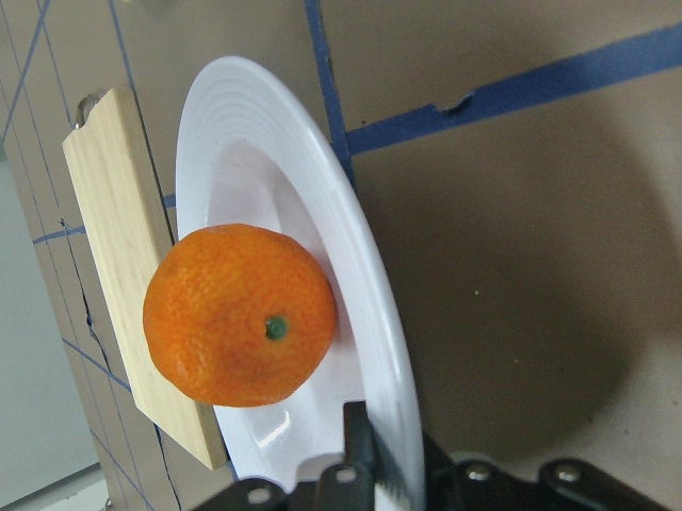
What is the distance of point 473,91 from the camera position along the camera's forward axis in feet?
0.507

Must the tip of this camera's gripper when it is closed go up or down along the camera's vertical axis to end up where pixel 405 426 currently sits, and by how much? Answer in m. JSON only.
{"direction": "up", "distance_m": 0.018}

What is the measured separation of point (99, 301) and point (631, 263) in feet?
2.235

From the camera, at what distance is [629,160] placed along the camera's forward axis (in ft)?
0.414

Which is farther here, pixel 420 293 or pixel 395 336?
pixel 420 293

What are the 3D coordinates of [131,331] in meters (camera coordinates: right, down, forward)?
(-0.232, 0.085, 0.529)

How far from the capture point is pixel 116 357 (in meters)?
0.675

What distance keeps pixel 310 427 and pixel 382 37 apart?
175mm

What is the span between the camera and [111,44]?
39.0 cm

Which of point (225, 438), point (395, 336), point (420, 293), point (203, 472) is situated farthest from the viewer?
point (203, 472)

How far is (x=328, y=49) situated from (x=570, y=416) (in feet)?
0.531

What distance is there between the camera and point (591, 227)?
137mm

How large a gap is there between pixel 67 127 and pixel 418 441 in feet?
1.936

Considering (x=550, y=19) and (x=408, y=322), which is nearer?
(x=550, y=19)

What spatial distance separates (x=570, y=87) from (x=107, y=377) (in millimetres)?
812

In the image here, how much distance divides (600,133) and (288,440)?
0.197m

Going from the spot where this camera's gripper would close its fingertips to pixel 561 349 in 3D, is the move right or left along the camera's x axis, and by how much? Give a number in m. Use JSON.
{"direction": "right", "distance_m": 0.056}

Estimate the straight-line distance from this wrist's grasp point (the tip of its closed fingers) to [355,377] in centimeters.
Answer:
3.9

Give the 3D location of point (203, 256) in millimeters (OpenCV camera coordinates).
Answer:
(-51, 1, 173)

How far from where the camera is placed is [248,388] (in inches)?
6.91

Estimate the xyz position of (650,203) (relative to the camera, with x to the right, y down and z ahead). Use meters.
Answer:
(0.077, -0.012, 0.125)

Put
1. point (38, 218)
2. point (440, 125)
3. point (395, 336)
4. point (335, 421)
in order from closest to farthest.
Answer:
point (395, 336) < point (440, 125) < point (335, 421) < point (38, 218)

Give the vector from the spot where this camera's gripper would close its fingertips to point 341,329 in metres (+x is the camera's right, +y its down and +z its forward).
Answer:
(-0.013, -0.029, 0.037)

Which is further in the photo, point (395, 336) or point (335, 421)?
point (335, 421)

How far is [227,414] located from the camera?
27.3 centimetres

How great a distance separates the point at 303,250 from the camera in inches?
7.47

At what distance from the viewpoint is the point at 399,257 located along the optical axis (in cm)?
19.7
